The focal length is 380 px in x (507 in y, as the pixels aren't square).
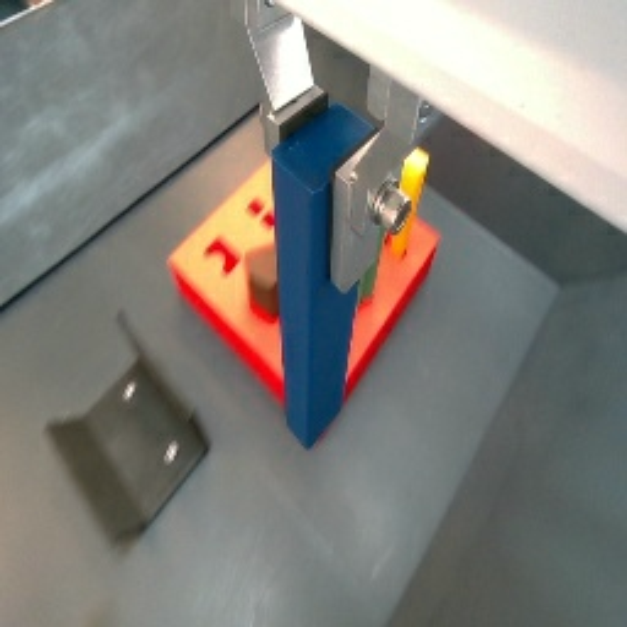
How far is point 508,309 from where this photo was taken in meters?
0.477

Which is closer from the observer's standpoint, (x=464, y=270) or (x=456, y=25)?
(x=456, y=25)

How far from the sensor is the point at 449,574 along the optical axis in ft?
1.071

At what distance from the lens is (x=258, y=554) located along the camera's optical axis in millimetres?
359

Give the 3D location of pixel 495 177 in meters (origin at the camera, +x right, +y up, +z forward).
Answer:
(0.249, 0.134, 0.498)

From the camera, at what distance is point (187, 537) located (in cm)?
36.5

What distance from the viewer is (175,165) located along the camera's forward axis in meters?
0.567

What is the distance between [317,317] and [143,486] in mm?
301

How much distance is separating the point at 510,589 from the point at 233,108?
586mm

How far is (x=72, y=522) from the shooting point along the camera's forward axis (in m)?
0.370

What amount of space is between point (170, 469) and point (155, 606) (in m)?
0.091

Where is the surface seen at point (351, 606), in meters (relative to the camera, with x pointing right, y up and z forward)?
(0.041, -0.198, 0.342)

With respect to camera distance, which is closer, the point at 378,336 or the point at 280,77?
the point at 280,77

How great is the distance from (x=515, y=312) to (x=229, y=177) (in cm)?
41.7

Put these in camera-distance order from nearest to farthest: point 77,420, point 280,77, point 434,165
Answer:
1. point 280,77
2. point 77,420
3. point 434,165

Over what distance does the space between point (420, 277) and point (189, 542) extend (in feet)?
1.095

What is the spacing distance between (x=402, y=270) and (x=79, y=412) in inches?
14.94

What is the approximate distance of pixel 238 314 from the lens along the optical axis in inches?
16.20

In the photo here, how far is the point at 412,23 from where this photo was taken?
0.242ft

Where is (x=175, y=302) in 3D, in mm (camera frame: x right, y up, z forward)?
(-164, 10, 477)

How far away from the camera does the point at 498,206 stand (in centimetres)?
50.8

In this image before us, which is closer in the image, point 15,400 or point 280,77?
point 280,77

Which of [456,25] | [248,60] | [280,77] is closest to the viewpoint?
[456,25]
